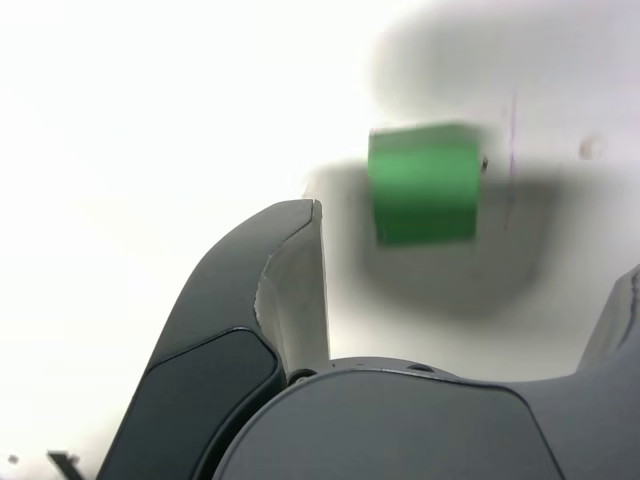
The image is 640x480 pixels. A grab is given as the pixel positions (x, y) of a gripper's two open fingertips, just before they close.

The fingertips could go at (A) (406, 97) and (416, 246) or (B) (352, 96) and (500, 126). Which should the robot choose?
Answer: A

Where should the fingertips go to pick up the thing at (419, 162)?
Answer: [[347, 184], [490, 169]]

